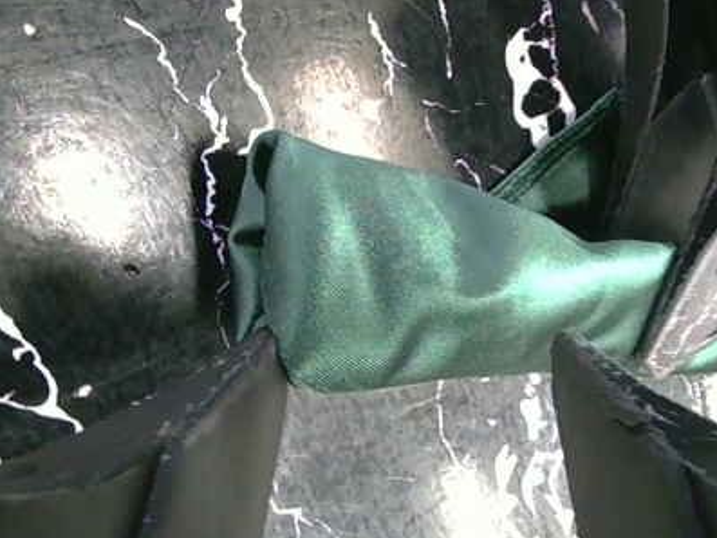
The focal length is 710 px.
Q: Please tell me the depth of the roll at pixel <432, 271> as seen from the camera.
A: 14.5 cm
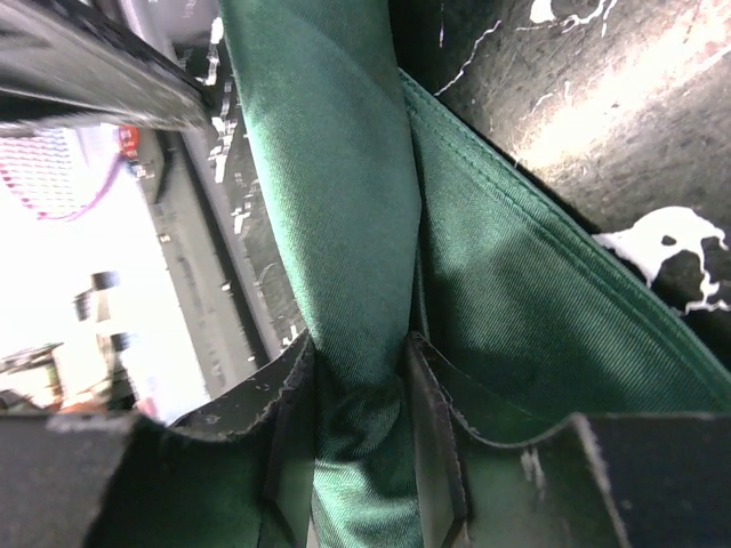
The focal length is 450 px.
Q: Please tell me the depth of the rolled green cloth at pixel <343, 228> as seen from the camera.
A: 12.1 cm
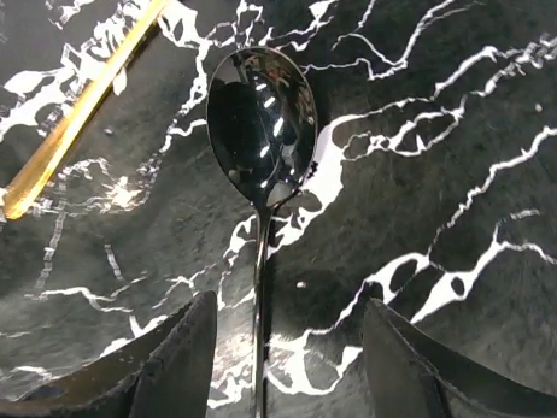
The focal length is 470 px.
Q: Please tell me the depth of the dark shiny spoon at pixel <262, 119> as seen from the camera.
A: 15.2 cm
